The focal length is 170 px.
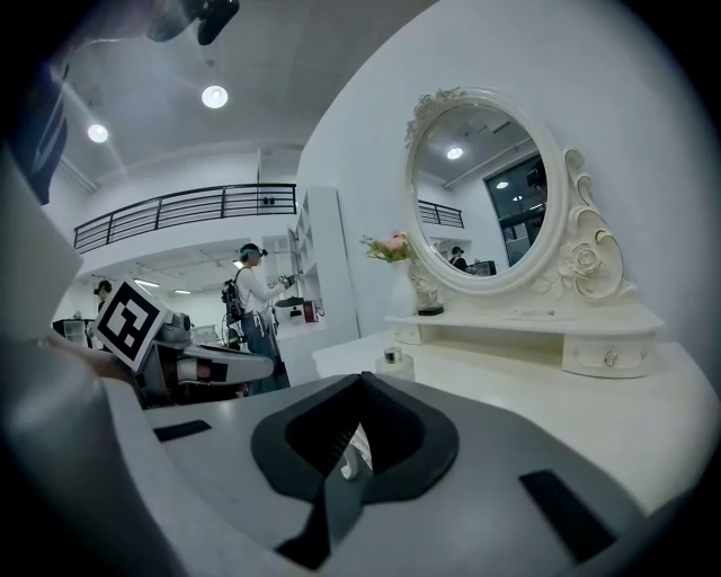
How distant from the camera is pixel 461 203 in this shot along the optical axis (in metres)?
0.459

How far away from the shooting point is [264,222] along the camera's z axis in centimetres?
301.3

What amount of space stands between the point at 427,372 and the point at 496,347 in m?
0.204

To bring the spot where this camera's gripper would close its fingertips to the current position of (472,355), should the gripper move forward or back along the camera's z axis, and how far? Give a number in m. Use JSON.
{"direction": "forward", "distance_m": 0.260}

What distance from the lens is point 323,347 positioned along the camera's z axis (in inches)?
46.98

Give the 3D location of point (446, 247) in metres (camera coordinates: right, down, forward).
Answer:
(0.289, -0.141, 0.534)

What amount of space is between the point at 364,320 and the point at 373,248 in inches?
27.13

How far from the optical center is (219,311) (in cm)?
321.8

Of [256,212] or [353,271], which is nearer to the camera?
[353,271]

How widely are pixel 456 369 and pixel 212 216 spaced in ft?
14.183

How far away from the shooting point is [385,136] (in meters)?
0.702

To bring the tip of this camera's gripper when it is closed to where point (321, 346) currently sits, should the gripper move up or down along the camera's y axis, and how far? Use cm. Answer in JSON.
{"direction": "down", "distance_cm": 36.5}

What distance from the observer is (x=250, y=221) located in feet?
9.564

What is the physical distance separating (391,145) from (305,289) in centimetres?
156.0

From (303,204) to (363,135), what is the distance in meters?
0.794

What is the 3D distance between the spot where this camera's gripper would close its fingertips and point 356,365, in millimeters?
402

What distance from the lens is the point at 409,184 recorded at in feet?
1.941

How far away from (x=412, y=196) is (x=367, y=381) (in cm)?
68.4

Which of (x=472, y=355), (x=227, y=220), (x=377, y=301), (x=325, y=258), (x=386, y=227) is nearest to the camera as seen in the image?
(x=472, y=355)

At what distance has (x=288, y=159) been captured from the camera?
3604 mm

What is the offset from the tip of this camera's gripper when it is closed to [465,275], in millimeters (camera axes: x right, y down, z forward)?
(322, -94, 360)

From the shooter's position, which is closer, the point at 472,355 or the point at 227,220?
the point at 472,355

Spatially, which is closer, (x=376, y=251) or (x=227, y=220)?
(x=376, y=251)

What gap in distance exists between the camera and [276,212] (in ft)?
10.680

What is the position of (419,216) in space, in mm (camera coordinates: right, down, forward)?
(223, -276, 605)

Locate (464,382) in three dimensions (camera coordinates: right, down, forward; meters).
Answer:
(0.198, 0.180, 0.274)

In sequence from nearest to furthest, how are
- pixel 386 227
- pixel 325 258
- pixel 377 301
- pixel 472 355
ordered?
pixel 472 355, pixel 386 227, pixel 377 301, pixel 325 258
